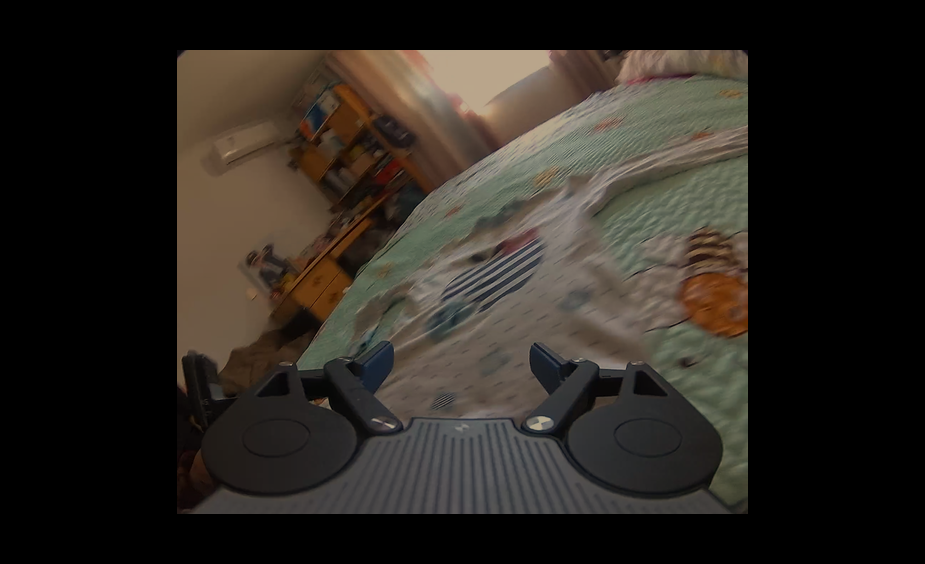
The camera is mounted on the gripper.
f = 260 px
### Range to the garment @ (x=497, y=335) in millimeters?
273 mm

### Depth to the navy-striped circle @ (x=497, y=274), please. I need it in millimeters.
367 mm

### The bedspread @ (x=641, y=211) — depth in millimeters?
257 mm

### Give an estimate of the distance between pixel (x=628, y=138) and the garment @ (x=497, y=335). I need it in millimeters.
510 mm

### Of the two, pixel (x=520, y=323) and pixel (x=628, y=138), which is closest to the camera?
Pixel (x=520, y=323)

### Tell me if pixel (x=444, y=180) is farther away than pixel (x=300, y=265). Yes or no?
Yes

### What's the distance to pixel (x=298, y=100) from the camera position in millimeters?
2087 mm

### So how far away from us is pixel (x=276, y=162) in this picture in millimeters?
2056 mm

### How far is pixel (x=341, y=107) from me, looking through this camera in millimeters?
1882 mm

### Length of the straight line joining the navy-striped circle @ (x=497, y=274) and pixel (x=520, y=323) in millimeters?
116 mm

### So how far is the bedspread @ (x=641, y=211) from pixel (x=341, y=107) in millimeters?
2599 mm

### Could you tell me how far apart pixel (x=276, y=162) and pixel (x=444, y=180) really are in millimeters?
1816 mm

